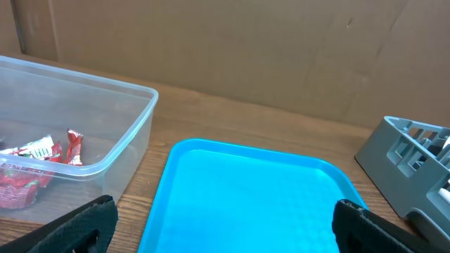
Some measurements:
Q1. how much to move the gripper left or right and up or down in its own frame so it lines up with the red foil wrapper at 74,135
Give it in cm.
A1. left by 21.5 cm; down by 8.1 cm

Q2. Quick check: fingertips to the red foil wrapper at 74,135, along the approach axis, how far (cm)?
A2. approx. 21.3 cm

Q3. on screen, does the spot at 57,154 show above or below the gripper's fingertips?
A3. above

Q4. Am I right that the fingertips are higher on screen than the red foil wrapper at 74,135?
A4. no

